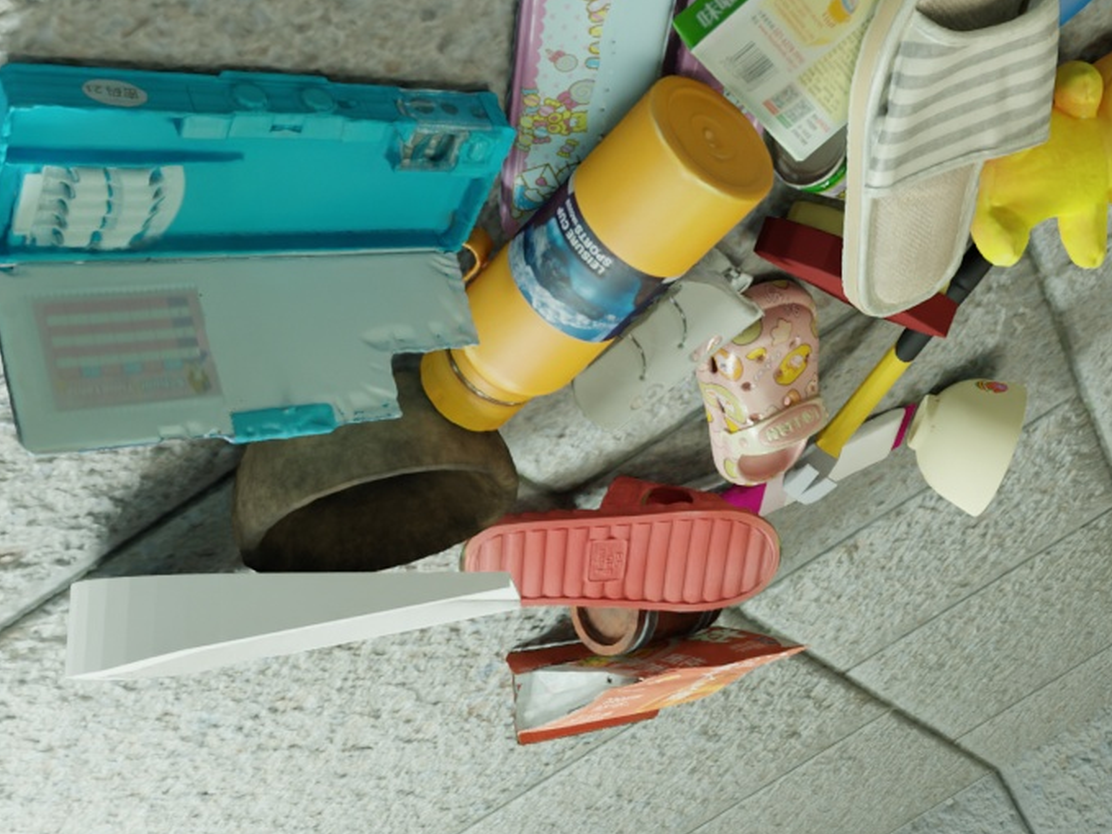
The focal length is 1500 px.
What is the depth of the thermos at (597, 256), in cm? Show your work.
Edges: (439, 412), (740, 110)
True size across the line of sight ≈ 22.3 cm
Size in pixels = √((740 - 439)² + (412 - 110)²) = 426 px
Distance = focal length × true size / size in pixels = 1500 × 22.3 / 426 = 78.5 cm
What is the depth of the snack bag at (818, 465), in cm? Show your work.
Edges: (729, 503), (916, 407)
True size across the line of sight ≈ 17.6 cm
Size in pixels = √((916 - 729)² + (503 - 407)²) = 210 px
Distance = focal length × true size / size in pixels = 1500 × 17.6 / 210 = 125.7 cm
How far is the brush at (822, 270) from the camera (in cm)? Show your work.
Edges: (766, 218), (956, 312)
True size across the line of sight ≈ 13.7 cm
Size in pixels = √((956 - 766)² + (312 - 218)²) = 212 px
Distance = focal length × true size / size in pixels = 1500 × 13.7 / 212 = 96.9 cm
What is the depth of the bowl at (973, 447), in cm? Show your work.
Edges: (970, 379), (970, 515)
True size across the line of sight ≈ 11.5 cm
Size in pixels = 515 - 379 = 136 px
Distance = focal length × true size / size in pixels = 1500 × 11.5 / 136 = 126.8 cm
